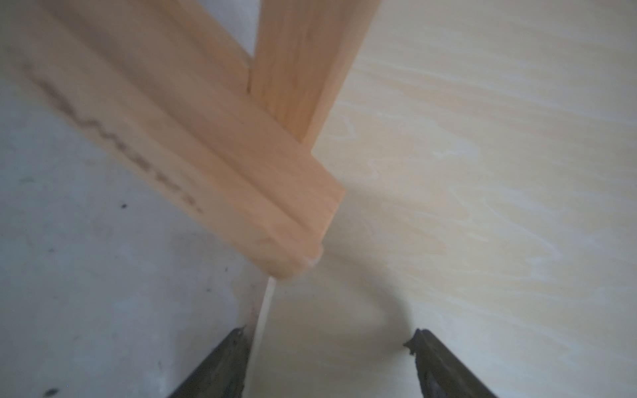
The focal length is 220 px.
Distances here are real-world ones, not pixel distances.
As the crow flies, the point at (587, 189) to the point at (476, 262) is 6.8 cm.
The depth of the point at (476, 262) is 9.8 cm.
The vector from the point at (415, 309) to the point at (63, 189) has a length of 13.7 cm.
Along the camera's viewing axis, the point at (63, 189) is 7.6 cm out.
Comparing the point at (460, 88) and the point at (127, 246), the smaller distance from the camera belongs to the point at (127, 246).
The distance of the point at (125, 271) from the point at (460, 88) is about 16.0 cm.
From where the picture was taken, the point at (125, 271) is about 8.0 cm away.
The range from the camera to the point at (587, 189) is 10.7 cm.
